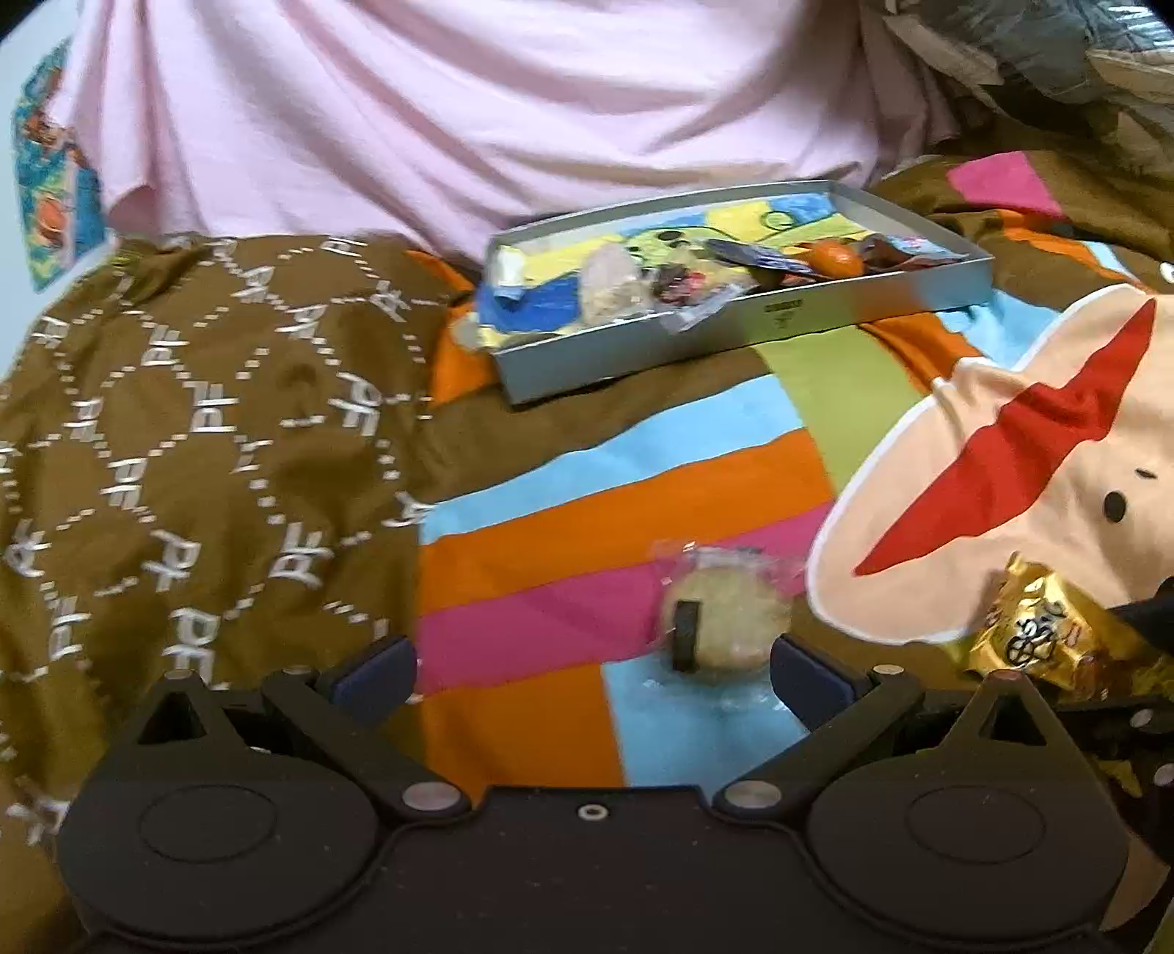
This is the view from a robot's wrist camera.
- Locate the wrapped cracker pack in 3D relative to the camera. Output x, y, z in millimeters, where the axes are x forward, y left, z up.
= [186, -46, -39]
